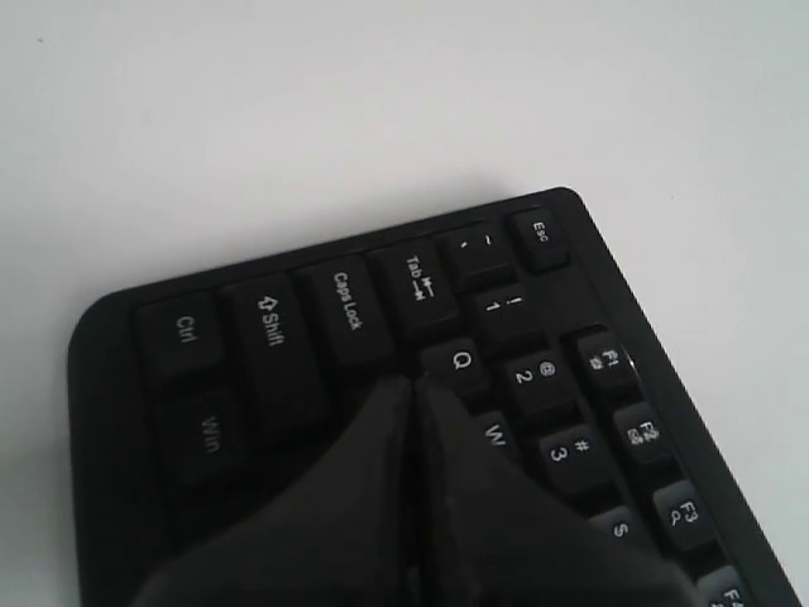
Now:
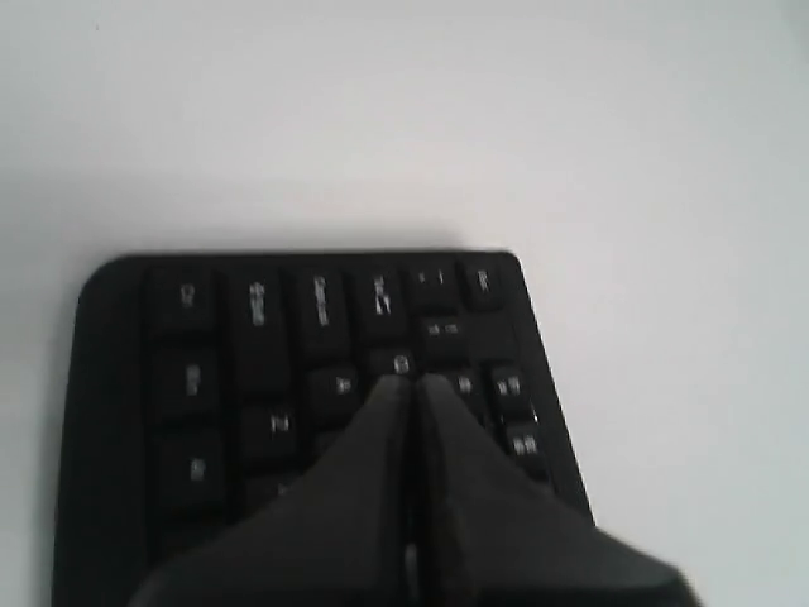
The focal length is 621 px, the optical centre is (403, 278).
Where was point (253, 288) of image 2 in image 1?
[263, 304]
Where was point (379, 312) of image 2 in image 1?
[421, 299]
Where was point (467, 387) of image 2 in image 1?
[549, 371]
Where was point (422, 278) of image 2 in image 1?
[466, 246]
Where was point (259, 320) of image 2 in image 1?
[277, 339]
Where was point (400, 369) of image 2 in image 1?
[457, 366]
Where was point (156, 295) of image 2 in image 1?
[149, 335]
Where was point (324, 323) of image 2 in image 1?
[355, 326]
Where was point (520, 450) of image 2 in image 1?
[636, 438]
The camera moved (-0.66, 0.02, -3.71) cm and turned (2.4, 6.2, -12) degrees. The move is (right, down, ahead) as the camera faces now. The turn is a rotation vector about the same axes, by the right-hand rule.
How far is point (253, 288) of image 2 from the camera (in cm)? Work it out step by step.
Match in image 1: (263, 304)
Lens distortion: small
With the camera's turn undone = (263, 304) rotated by (-2.4, -6.2, 12) degrees = (185, 293)
Shift in x = 185 - 253 = -68 px
Pixels from centre = 185 - 403 = -218 px
Depth = (focal length * move right - pixels from centre * move ahead) / shift = (621 * (-0.66) - (-218) * (-3.71)) / (-68) = (-409.86 - 808.78) / (-68) = -1218.64 / (-68) = 17.9 cm
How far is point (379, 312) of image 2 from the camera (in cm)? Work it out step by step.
Match in image 1: (421, 299)
Lens distortion: small
With the camera's turn undone = (421, 299) rotated by (-2.4, -6.2, 12) degrees = (347, 321)
Shift in x = 347 - 379 = -32 px
Pixels from centre = 347 - 403 = -56 px
Depth = (focal length * move right - pixels from centre * move ahead) / shift = (621 * (-0.66) - (-56) * (-3.71)) / (-32) = (-409.86 - 207.76) / (-32) = -617.62 / (-32) = 19.3 cm
